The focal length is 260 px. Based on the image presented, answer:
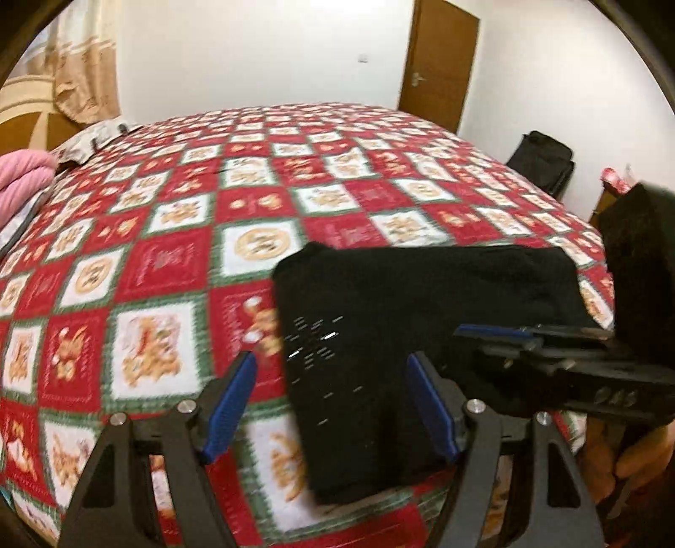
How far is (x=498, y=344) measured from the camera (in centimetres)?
10.6

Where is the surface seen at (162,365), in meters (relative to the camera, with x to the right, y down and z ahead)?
(-0.115, 0.053, 0.144)

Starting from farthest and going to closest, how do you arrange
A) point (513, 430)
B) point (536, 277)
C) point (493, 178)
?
1. point (493, 178)
2. point (536, 277)
3. point (513, 430)

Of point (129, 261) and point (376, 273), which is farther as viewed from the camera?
point (129, 261)

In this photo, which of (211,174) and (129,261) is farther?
(211,174)

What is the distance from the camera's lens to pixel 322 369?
0.136 metres

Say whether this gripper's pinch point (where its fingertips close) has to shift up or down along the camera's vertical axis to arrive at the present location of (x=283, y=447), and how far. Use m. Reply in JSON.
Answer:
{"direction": "down", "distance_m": 0.057}

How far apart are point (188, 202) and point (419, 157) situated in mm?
484

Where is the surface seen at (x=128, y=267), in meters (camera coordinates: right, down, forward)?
(-0.198, -0.020, 0.197)

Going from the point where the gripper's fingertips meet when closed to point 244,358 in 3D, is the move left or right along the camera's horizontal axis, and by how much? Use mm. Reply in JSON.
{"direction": "left", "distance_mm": 37}

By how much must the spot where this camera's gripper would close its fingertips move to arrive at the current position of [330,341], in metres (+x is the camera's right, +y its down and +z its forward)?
(0.000, -0.004, 0.015)

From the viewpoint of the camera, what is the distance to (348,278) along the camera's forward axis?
170 millimetres

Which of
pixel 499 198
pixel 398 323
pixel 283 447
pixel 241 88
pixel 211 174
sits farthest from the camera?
pixel 241 88

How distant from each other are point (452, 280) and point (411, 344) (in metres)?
0.063

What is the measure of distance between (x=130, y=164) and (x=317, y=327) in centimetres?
61.2

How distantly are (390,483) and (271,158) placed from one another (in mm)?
503

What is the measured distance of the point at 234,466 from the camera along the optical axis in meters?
0.113

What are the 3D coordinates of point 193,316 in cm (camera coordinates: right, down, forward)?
(-10.1, 2.2, 17.3)

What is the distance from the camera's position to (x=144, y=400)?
0.411ft

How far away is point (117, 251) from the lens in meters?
0.211

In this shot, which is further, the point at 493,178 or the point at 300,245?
the point at 493,178

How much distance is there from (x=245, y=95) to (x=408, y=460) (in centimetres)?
219.6

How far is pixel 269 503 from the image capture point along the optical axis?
10.4 cm

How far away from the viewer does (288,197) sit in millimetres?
321

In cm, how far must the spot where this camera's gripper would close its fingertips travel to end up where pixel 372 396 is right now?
3.2

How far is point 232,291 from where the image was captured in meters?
0.193

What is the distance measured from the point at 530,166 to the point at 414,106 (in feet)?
4.230
